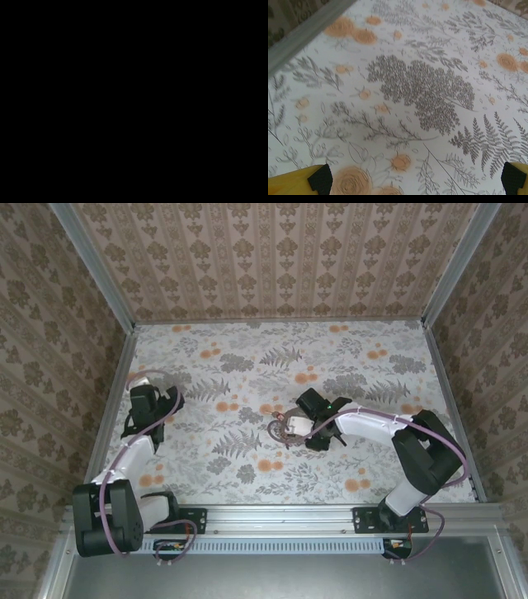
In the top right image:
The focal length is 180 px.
how far is the metal rail at (308, 23) in front of gripper along the direction its pointing
Give it in centimetres.
Answer:
24.1
Which way should you move, and how far in each direction, so you point directly at the metal rail at (308, 23) in centimetres? Use signs: + is right and down.
Answer:
-17.1, -7.3
